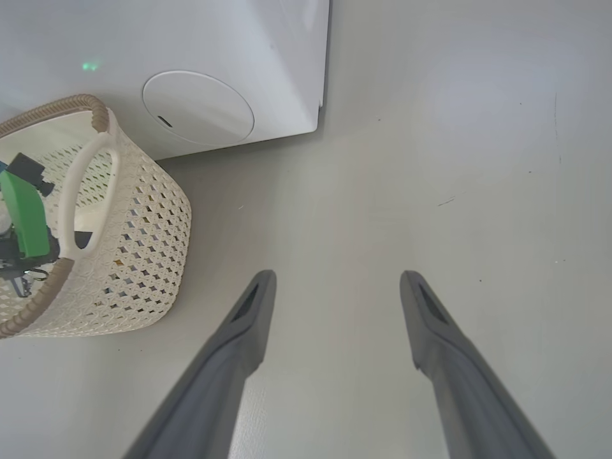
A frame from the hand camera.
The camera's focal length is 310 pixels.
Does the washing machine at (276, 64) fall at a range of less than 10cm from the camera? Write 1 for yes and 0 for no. 0
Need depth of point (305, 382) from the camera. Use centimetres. The depth of point (305, 382) is 27.1cm.
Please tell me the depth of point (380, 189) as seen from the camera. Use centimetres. The camera sees point (380, 189) at a depth of 30.7cm.
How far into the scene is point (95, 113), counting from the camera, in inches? The estimated depth of point (95, 113) from the camera is 10.4in.
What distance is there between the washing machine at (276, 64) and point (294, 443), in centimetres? From the washing machine at (276, 64) to point (294, 443) it is 31.4cm.
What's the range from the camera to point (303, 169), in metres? Measured from the camera, point (303, 169) is 0.350m away.
